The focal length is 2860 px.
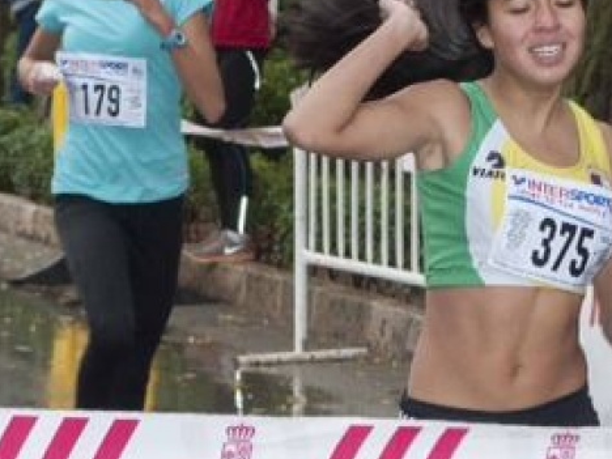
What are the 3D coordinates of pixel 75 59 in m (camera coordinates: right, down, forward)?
(-0.60, -0.44, 7.49)

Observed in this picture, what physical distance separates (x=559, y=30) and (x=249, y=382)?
452 centimetres

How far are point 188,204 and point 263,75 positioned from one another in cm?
74

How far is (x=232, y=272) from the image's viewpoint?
1193cm

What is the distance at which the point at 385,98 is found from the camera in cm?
596

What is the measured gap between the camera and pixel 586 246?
19.3ft

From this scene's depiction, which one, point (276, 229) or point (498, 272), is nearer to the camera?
point (498, 272)

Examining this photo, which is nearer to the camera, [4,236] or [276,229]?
[276,229]

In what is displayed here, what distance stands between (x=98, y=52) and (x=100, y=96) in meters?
0.12

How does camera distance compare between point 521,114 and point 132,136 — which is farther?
point 132,136

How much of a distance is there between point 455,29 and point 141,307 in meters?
1.59

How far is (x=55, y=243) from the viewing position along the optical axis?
13680 mm

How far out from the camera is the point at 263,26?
11.0m

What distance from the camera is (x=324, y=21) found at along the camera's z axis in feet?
20.4

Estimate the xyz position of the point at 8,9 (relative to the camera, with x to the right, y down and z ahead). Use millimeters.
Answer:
(-1873, -1386, 18161)

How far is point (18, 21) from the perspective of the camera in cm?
1401

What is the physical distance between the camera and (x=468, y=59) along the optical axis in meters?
6.17

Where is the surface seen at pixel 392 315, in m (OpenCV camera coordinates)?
(0.32, 0.32, 10.55)

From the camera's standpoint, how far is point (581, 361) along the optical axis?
6.01 meters

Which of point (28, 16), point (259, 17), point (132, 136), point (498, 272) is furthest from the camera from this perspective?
point (28, 16)

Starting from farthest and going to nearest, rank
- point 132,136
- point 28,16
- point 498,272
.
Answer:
point 28,16 → point 132,136 → point 498,272

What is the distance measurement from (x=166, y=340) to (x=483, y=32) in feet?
17.2

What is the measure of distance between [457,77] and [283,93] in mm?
7004
